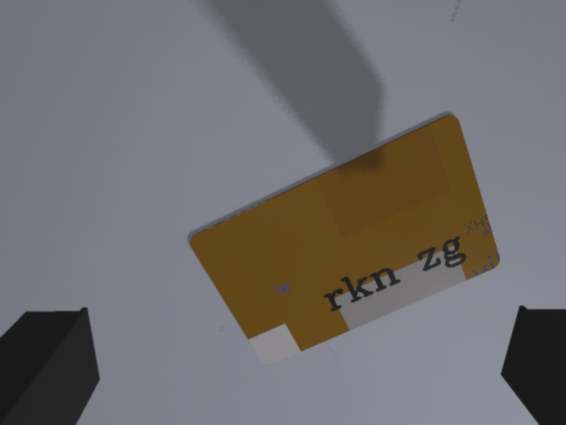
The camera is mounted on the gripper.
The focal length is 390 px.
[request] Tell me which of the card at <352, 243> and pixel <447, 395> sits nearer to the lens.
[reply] the card at <352, 243>
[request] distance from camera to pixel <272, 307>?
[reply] around 12.7 cm
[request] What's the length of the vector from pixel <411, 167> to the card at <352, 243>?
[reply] around 2.9 cm
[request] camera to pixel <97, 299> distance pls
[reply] around 12.3 cm
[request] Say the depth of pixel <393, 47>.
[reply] around 10.3 cm
